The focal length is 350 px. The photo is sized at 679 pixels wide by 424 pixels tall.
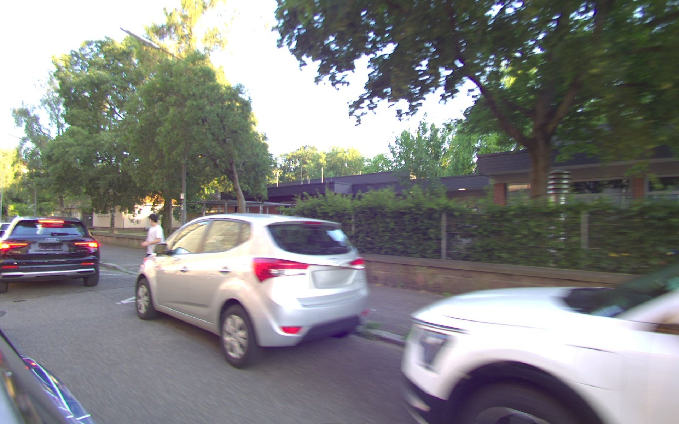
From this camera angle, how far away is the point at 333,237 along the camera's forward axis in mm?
4721

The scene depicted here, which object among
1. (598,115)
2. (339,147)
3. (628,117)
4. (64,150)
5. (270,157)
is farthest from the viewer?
(339,147)

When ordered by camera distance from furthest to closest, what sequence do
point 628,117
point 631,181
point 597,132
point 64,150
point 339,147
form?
1. point 339,147
2. point 64,150
3. point 631,181
4. point 597,132
5. point 628,117

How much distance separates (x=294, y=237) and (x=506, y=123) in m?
5.57

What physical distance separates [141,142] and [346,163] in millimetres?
55865

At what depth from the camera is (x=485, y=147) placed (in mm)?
37682

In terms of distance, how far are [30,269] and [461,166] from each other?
39.5 meters

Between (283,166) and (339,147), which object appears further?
(339,147)

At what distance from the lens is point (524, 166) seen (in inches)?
479

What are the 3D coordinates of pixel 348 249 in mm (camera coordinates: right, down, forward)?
(164, 442, 4156)

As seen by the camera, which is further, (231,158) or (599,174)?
(231,158)

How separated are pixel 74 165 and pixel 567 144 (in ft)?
83.8

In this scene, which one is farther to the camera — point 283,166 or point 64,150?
point 64,150

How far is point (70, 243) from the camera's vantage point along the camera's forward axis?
736cm

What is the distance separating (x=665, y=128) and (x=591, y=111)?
4.51 feet

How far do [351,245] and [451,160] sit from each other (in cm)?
3906

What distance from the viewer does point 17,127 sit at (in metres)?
30.4

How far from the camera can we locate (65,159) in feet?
65.2

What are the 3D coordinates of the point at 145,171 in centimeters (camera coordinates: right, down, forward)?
(-853, -173, 1596)

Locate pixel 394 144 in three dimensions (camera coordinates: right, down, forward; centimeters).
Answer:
(877, -942, 5181)

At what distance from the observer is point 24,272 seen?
22.3 ft

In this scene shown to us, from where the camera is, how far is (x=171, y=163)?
14.7 m

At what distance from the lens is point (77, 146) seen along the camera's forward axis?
64.8ft
